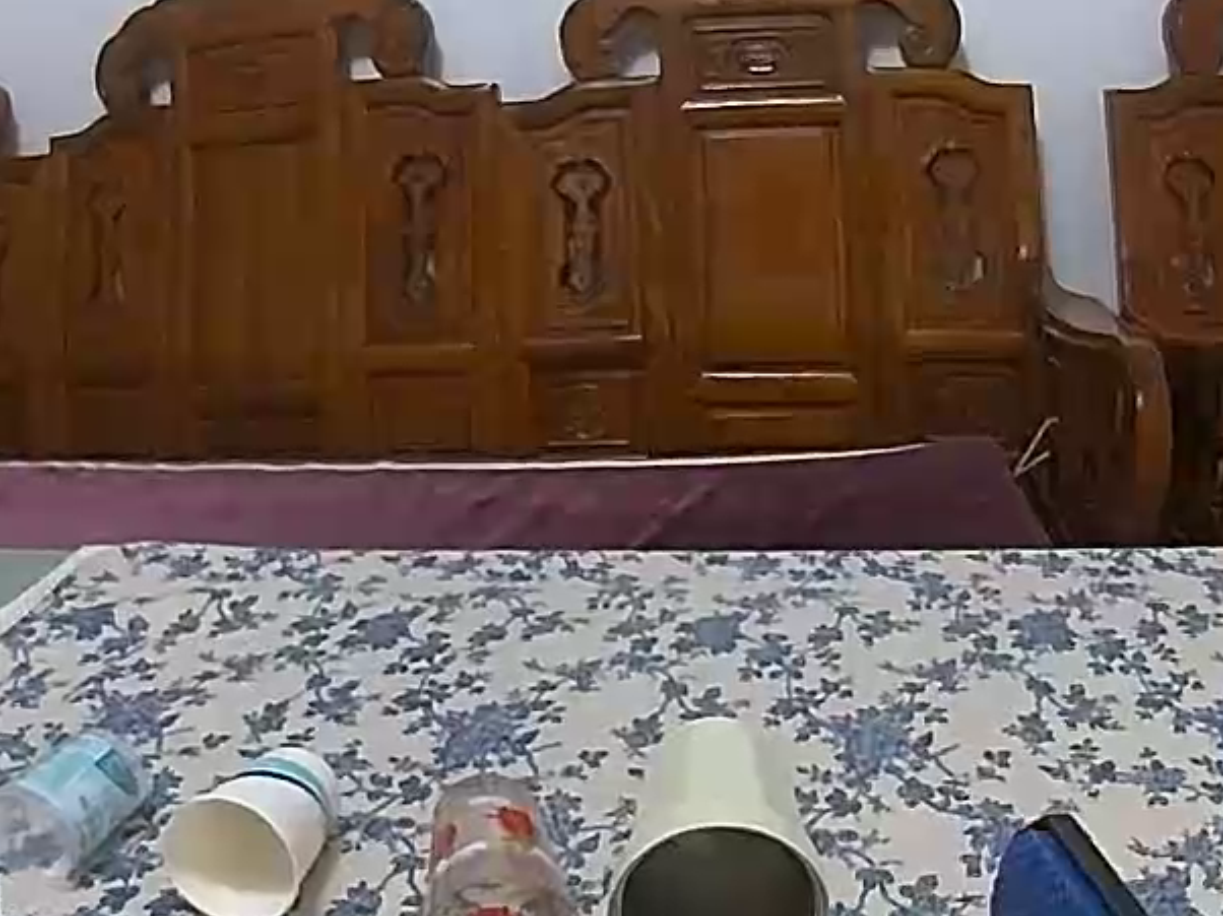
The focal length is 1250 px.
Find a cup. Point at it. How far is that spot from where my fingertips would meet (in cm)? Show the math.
Where the fingertips would meet: pixel (503, 830), depth ≈ 12.9 cm
Cup: pixel (246, 843), depth ≈ 56.4 cm
Ahead = object depth - fingertip depth = 56.4 - 12.9 = 43.5 cm
Right of the fingertips ≈ -11.7 cm
Down from the fingertips ≈ 13.2 cm
Total distance = √(ahead² + right² + down²) = √(43.5² + (-11.7)² + 13.2²) = 46.9 cm
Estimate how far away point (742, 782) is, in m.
0.513
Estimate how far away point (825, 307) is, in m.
1.540
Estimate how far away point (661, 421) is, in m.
1.600
